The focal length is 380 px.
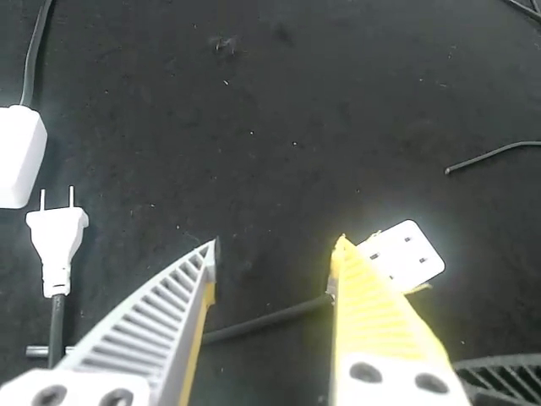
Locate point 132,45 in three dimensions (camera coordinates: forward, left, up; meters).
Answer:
(0.269, 0.089, 0.106)

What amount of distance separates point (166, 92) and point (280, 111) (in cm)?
7.5

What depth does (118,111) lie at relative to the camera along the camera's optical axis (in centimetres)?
23.7

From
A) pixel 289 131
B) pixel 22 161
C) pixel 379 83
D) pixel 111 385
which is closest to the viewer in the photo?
pixel 111 385

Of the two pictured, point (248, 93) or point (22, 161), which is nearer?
point (22, 161)

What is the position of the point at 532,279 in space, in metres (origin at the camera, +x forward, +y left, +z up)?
(0.212, -0.150, -0.045)

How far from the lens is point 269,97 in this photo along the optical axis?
260mm

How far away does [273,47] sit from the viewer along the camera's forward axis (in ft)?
0.944

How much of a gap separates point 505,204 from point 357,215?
9.8 centimetres

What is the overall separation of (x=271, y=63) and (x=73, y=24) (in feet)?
0.470

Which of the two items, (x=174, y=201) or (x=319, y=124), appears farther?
(x=319, y=124)

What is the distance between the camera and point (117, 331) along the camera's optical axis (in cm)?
8.9

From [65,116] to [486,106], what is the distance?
28.8 cm

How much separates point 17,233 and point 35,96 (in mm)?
94

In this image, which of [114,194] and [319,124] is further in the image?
[319,124]

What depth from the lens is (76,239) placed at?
0.178 meters

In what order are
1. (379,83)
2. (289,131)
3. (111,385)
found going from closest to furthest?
(111,385)
(289,131)
(379,83)

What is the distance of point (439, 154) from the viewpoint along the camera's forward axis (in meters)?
0.253

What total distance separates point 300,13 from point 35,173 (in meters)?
0.233

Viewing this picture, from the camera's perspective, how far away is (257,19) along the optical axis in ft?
0.995

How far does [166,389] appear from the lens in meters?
0.077

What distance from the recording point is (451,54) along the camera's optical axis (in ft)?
1.026

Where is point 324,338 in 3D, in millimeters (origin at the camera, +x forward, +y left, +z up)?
(181, -30, -66)
